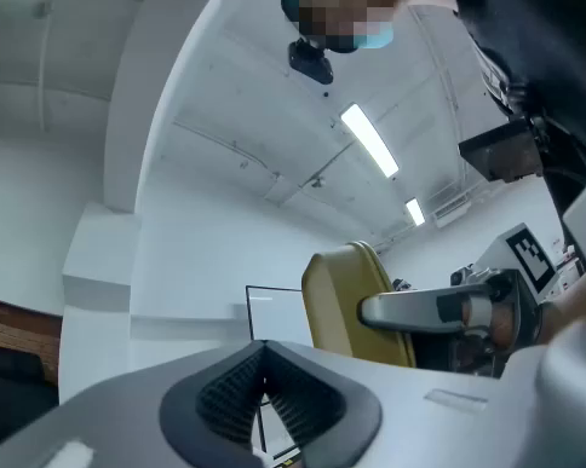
### From the camera, how far is the surface at (131,328) in feet? Roughly is fine. Reply in plain English.
3 feet, roughly.

### Range to the surface at (171,168) in feet? Roughly is fine. Reply in plain English.
Somewhere near 5 feet.

### Say which is more distant from the camera: the surface at (177,246) or the surface at (384,139). Reply in plain English.
The surface at (384,139).

### Would you say the surface at (108,133) lies more than 0.8 feet from where the camera is?
yes

### Identify whichever of the surface at (151,117) and the surface at (202,143) lies farther from the camera. Reply in plain English.
I'd go with the surface at (202,143).

### What's the as-the-crow-flies distance from the surface at (177,246) to the surface at (202,143) in feet? Roughly is fine. Reply in plain English.
They're about 4 feet apart.

